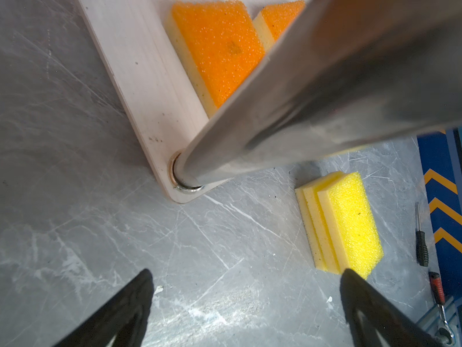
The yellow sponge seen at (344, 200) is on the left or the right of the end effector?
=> right
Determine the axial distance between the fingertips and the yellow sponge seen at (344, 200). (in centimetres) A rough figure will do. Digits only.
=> 14
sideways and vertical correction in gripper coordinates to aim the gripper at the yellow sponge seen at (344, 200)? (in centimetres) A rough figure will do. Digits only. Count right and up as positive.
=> (12, -5)
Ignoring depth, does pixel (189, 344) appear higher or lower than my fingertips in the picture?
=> lower
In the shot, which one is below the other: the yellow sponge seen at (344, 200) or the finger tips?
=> the finger tips
